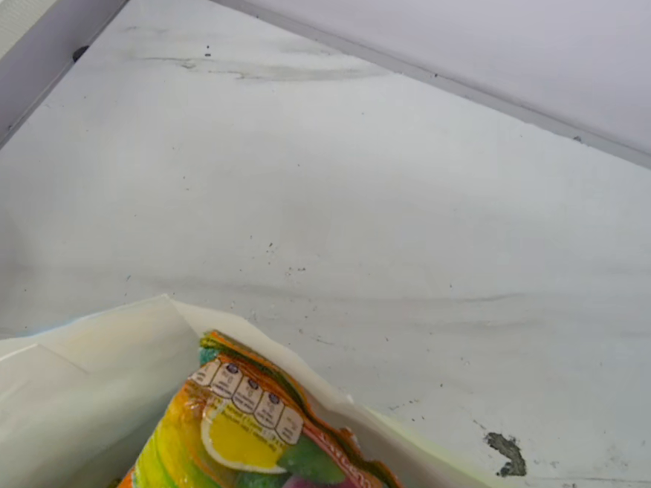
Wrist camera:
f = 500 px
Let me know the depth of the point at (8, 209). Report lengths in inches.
around 17.3 inches
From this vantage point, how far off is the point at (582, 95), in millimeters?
around 516 millimeters
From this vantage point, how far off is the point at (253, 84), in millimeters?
around 524 millimeters
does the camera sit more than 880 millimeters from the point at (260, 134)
no
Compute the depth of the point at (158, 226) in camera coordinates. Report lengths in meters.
around 0.443 meters
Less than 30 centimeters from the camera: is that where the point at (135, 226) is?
no
